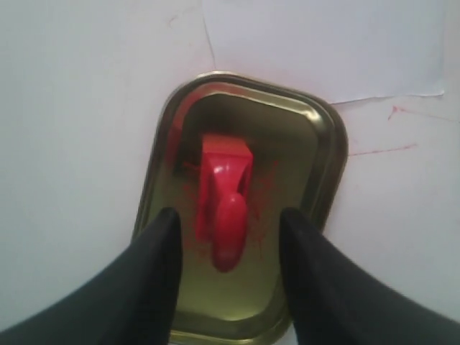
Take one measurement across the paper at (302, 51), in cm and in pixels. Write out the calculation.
Physical size ≈ 10.6 cm
Edge pixels: (213, 51), (442, 51)
Apparent size = 442 − 213 = 229 px
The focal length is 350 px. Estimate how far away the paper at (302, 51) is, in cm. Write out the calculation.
Depth = focal length × physical size / apparent size = 350 × 10.6 / 229 = 16.2 cm
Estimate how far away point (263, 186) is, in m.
0.174
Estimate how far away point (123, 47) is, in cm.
15.8
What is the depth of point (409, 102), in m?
0.170
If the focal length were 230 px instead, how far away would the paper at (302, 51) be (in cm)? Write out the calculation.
Depth = focal length × physical size / apparent size = 230 × 10.6 / 229 = 10.6 cm
